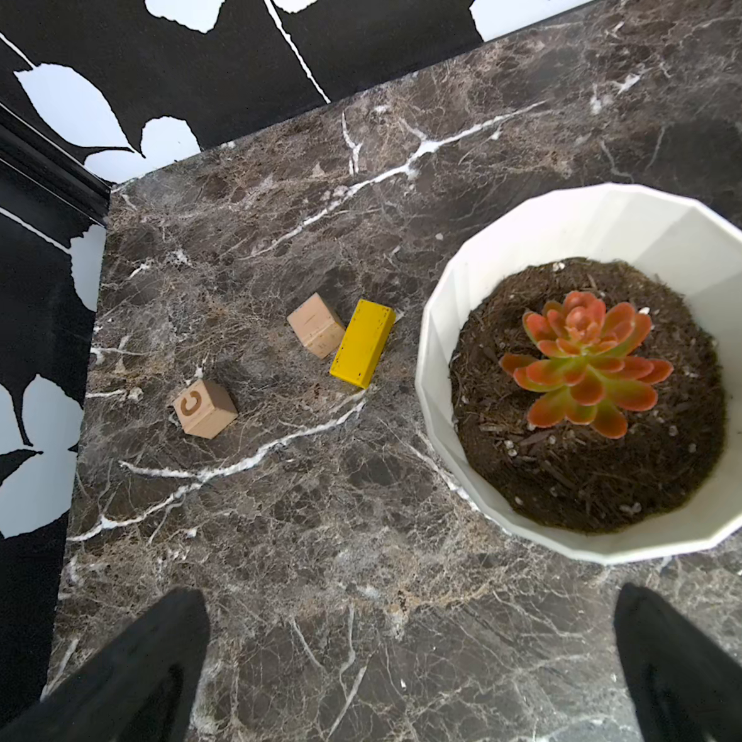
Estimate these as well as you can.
distance from fingertips to the wooden block at <207, 410> (inches)? A rough figure will do. Tell me briefly.
The distance from the fingertips to the wooden block at <207, 410> is 11 inches.
What's the approach-axis offset to the orange succulent at <592, 381> from the fingertips (inches)? A rough figure will do. Tell me briefly.
The approach-axis offset between the TCP and the orange succulent at <592, 381> is 4 inches.
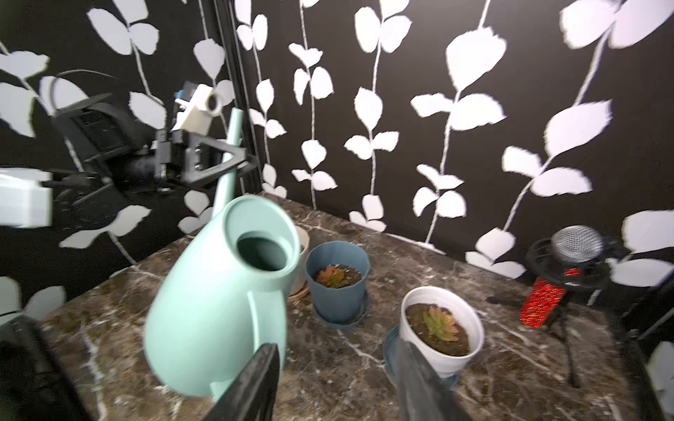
distance from fingertips to the blue saucer at <389, 349> (inches)? A rough figure will do. Tell me briefly.
The distance from the fingertips to the blue saucer at <389, 349> is 18 inches.
What's the approach-axis offset to the white pot at <448, 364> from the fingertips (inches)? A rough figure will do. Tell me briefly.
The approach-axis offset between the TCP and the white pot at <448, 364> is 7 inches.
